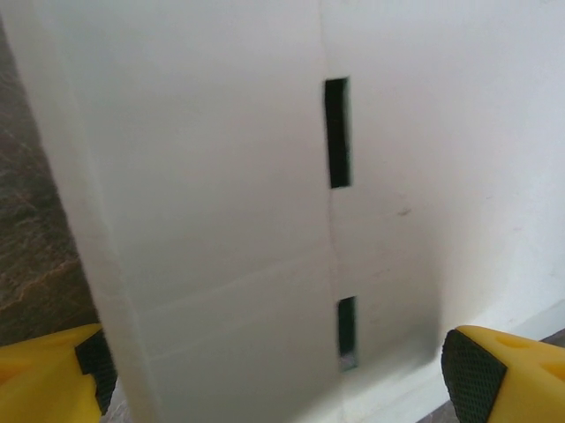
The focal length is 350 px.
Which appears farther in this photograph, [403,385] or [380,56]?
[403,385]

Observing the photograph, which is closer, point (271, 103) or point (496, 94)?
point (271, 103)

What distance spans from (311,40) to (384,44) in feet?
0.058

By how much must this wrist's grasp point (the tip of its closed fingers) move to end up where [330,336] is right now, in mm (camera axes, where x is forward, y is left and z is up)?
(-10, -11, 5)

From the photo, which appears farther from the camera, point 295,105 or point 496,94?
point 496,94

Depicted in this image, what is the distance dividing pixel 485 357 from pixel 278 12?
0.270 feet

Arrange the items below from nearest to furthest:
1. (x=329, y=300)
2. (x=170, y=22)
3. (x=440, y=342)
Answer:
(x=170, y=22)
(x=329, y=300)
(x=440, y=342)

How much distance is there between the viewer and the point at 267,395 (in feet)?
0.260

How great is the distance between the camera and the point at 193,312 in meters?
0.066

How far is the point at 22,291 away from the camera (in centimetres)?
8.3

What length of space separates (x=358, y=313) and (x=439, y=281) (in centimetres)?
2.6

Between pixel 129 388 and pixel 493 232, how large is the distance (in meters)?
0.101

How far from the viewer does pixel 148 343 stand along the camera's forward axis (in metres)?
0.064

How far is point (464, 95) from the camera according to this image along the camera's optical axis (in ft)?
0.277

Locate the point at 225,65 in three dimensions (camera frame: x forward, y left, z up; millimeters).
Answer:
(58, 9, 25)

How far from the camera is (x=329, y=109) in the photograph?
69 millimetres

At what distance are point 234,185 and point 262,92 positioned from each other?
1.7 cm

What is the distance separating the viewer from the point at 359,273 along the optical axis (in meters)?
0.082

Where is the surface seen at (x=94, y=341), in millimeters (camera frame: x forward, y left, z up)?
(81, 43, -30)

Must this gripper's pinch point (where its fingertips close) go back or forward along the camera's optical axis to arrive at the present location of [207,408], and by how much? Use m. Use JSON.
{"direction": "back", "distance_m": 0.020}

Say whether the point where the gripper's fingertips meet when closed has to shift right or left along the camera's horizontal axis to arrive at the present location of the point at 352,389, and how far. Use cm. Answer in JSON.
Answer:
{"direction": "right", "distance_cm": 1.8}

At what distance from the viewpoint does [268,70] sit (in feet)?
0.203

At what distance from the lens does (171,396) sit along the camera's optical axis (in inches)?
2.71

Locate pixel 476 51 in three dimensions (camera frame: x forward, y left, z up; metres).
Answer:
(0.083, -0.048, 0.039)

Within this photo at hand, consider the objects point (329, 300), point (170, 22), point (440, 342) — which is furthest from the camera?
point (440, 342)

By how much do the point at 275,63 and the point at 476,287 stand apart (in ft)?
0.283

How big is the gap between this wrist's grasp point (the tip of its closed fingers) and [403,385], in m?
0.038
